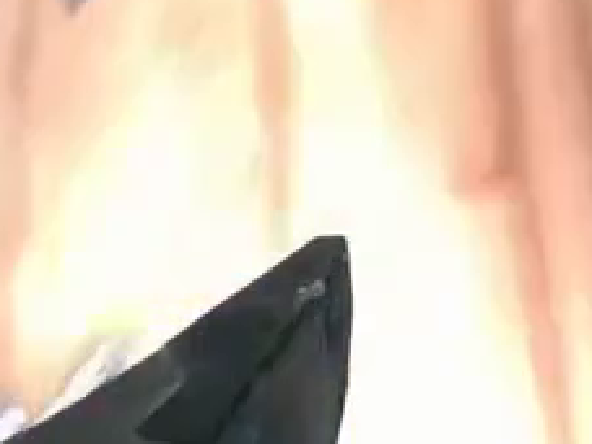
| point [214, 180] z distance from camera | 15 in |
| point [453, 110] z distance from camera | 16 in |
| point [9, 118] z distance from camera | 15 in |
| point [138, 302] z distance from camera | 14 in |
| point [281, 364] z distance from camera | 3 in |
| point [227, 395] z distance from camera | 3 in |
